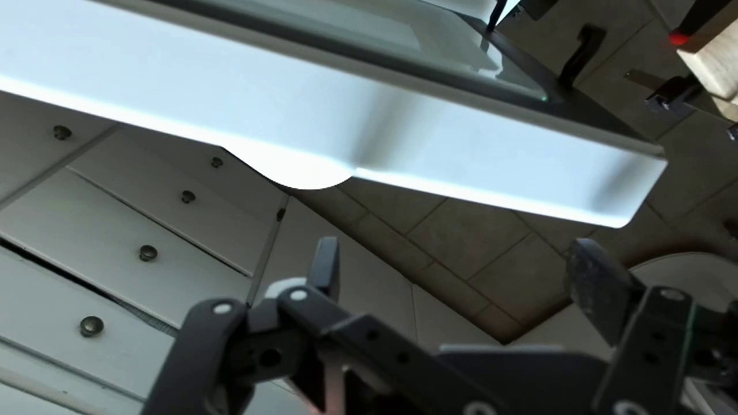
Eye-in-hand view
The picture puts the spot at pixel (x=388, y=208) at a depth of 136.4 centimeters.
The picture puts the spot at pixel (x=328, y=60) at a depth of 13.2 centimeters.
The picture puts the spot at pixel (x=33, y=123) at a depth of 73.5 centimeters.
